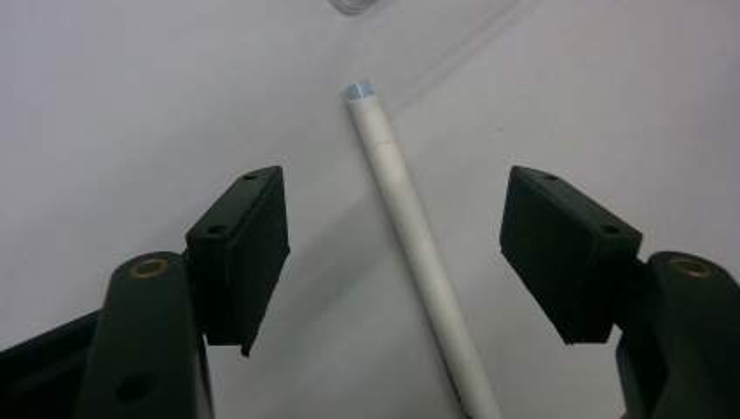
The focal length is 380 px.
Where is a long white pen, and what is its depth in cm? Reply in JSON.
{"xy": [370, 121], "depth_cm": 15.4}
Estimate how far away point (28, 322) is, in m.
0.14
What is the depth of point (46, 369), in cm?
6.3
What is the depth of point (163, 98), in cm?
15.9
